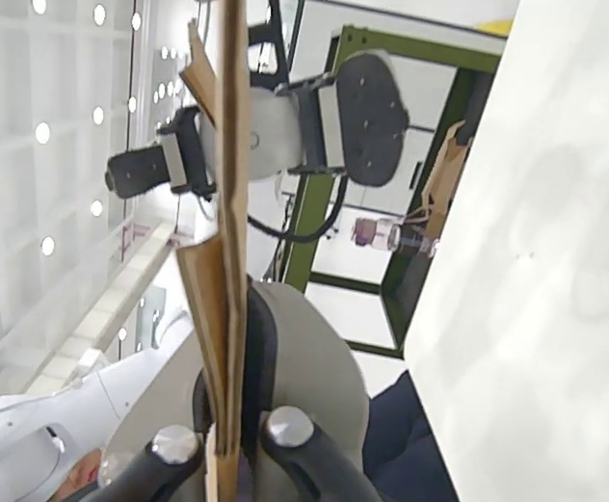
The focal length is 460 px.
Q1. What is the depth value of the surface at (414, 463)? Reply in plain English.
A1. The surface at (414, 463) has a depth from the camera of 28.0 in.

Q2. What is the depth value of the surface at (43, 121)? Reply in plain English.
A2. The surface at (43, 121) has a depth from the camera of 218.7 in.

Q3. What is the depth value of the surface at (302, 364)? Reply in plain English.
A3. The surface at (302, 364) has a depth from the camera of 4.0 in.

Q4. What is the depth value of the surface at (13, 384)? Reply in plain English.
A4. The surface at (13, 384) has a depth from the camera of 205.5 in.

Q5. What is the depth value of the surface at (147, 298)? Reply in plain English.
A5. The surface at (147, 298) has a depth from the camera of 260.2 in.

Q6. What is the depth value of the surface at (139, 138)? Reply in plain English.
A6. The surface at (139, 138) has a depth from the camera of 294.0 in.

